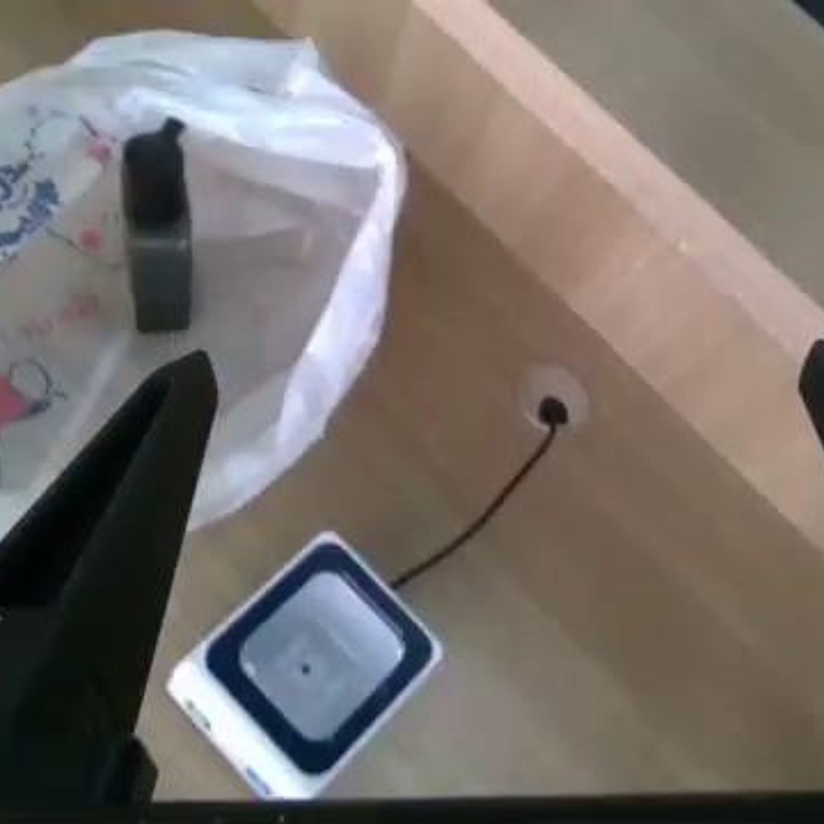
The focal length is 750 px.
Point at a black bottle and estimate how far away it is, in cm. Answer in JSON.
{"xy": [156, 230], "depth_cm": 42.1}
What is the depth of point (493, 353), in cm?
56.2
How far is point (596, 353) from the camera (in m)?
0.585
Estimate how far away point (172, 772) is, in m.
0.387
